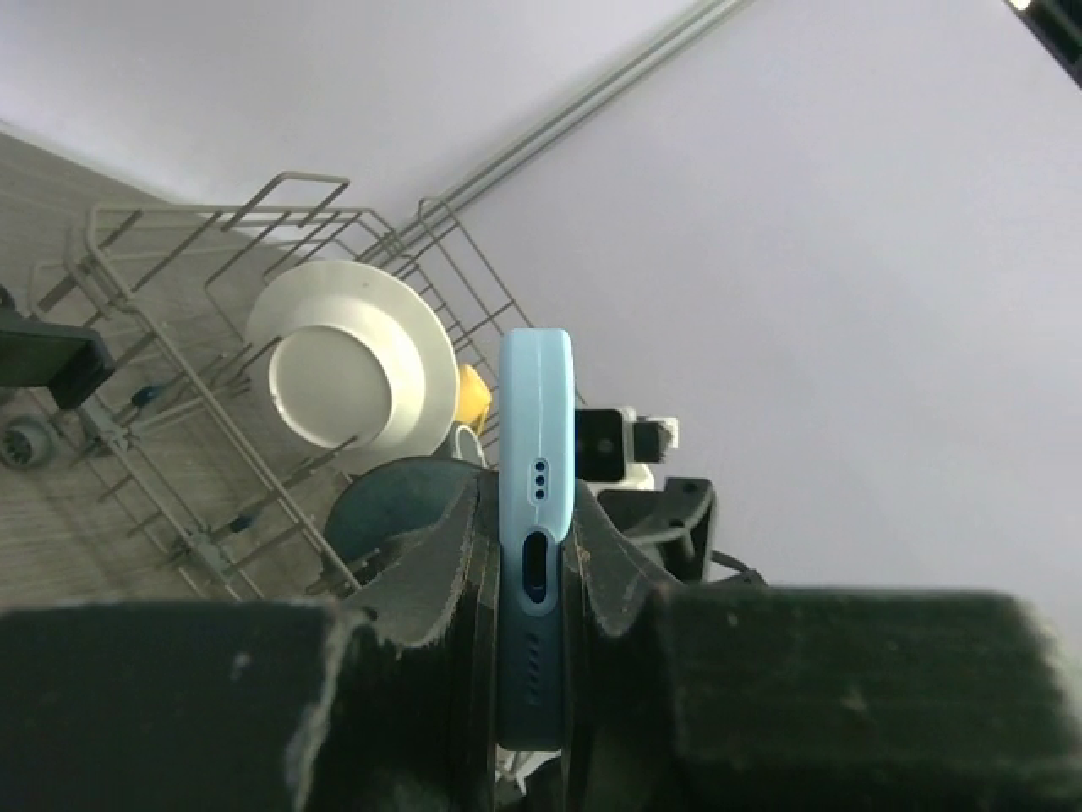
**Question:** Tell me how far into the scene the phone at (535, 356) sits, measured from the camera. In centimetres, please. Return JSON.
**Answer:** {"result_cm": 11.1}

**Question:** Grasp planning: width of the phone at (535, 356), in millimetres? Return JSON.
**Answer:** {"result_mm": 10}

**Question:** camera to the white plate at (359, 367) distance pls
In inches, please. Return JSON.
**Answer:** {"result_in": 21.9}

